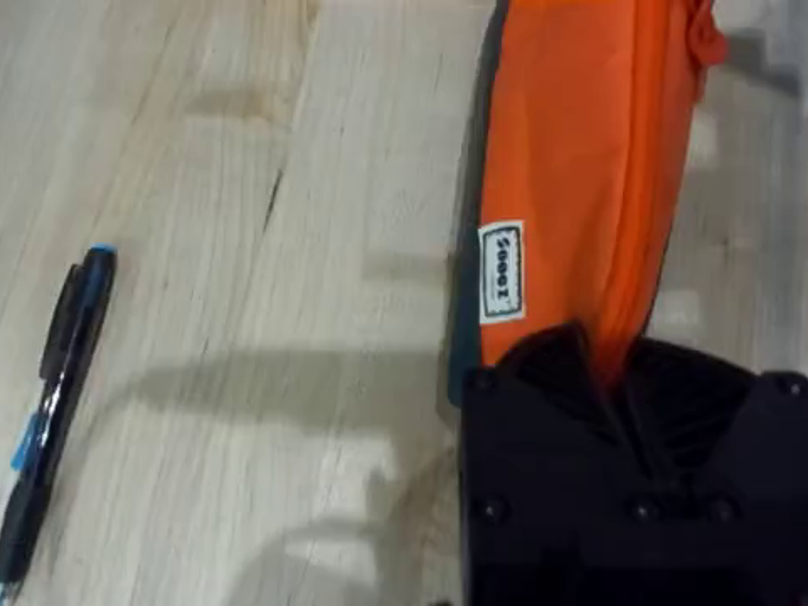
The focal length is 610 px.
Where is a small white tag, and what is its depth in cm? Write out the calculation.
Position in the image: (500, 234)
Endpoints: (501, 223), (502, 320)
Span in the image = √((502 - 501)² + (320 - 223)²) = 97 px
Actual span ≈ 3.5 cm
Depth = focal length × actual span / span in the image = 610 × 3.5 / 97 = 22.0 cm
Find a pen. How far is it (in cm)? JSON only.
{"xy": [86, 288], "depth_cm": 24.5}
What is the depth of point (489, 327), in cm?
22.2
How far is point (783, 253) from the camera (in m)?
0.296
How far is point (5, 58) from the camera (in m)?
0.268
